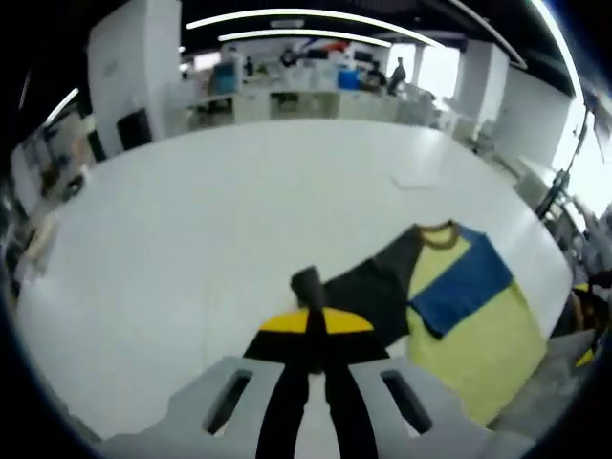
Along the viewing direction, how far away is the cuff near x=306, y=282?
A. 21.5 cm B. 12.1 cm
B
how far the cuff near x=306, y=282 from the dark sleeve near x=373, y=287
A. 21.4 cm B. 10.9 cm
A
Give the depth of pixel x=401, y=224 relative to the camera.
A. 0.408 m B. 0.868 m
A
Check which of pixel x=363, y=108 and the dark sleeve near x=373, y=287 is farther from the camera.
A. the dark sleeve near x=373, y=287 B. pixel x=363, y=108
B
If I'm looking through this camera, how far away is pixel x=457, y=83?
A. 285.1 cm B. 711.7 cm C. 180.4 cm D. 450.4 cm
A
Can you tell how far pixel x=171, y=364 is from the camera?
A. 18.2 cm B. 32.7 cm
A
